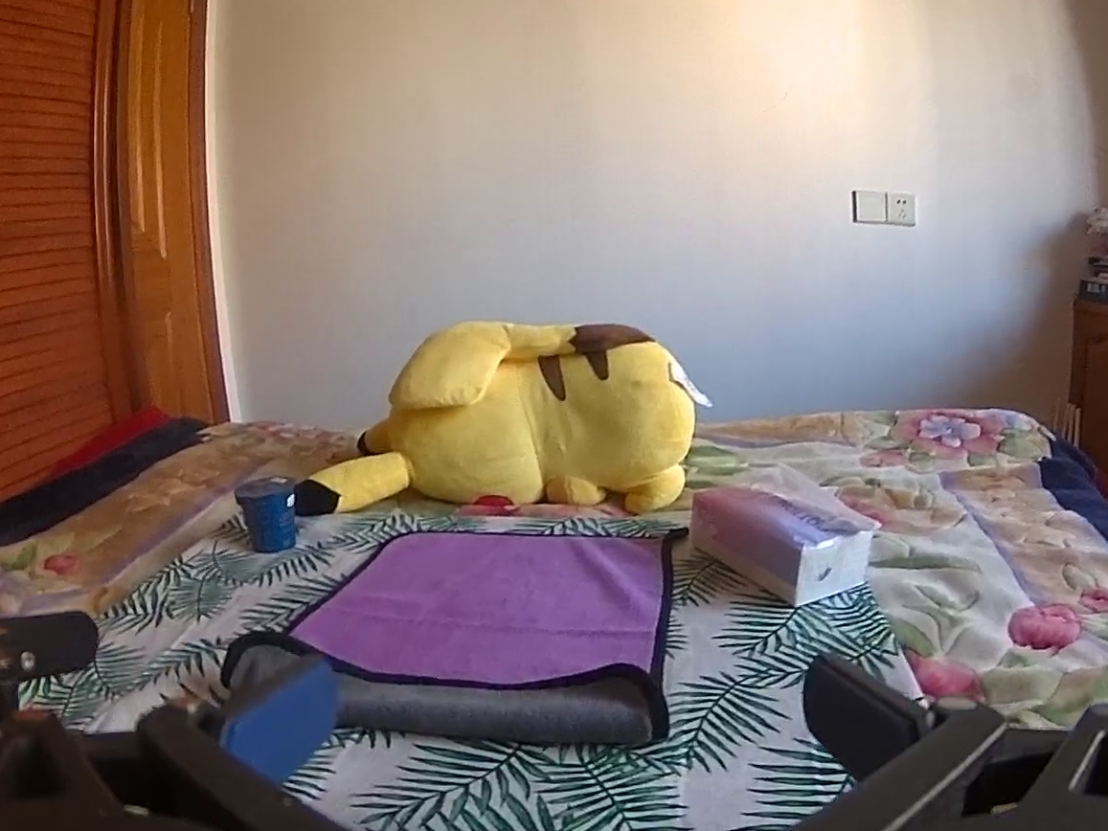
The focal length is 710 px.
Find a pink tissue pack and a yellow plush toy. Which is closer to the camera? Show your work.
Pink tissue pack: pixel (780, 529), depth ~ 56.4 cm
Yellow plush toy: pixel (524, 414), depth ~ 85.4 cm
Comparison: 56.4 < 85.4
Answer: pink tissue pack
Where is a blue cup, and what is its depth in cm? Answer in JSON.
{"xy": [263, 500], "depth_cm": 67.7}
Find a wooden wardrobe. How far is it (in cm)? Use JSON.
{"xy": [30, 374], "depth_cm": 79.6}
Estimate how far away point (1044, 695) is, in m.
0.421
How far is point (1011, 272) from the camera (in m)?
1.574
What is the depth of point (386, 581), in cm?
61.9
